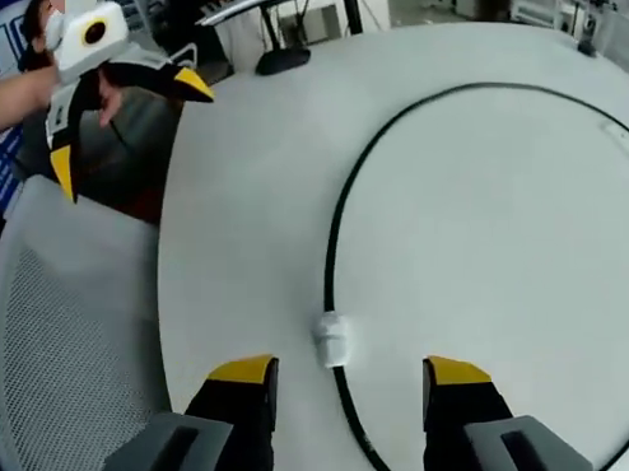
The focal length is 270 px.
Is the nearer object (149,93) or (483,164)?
(483,164)

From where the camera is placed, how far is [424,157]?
0.735 feet

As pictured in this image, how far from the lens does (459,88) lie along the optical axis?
27.3 cm

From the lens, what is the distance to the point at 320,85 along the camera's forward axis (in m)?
0.340

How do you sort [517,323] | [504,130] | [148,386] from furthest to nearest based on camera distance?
1. [504,130]
2. [148,386]
3. [517,323]

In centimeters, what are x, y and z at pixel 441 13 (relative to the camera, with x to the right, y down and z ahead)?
(172.4, -321.1, 256.9)

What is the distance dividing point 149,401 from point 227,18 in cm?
57.8

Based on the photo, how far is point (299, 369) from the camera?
0.513 feet

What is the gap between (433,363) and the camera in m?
0.087

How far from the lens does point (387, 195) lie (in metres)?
0.211

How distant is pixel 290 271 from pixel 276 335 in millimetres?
48

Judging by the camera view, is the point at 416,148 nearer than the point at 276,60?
Yes

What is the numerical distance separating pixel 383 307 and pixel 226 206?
0.172m

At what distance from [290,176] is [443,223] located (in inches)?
5.62

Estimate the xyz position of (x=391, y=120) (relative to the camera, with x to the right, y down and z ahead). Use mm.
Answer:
(80, -122, 259)

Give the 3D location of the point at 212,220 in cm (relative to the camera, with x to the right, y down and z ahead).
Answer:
(-9.8, -1.4, 24.6)

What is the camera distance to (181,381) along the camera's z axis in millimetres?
168

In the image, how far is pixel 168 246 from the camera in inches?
9.63

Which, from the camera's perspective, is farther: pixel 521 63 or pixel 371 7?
pixel 371 7

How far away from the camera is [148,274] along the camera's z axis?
0.875 ft

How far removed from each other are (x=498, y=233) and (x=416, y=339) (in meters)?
0.101

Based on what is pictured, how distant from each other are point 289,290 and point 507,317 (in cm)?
15.1

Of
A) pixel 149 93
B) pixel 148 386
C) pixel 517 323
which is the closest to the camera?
pixel 517 323
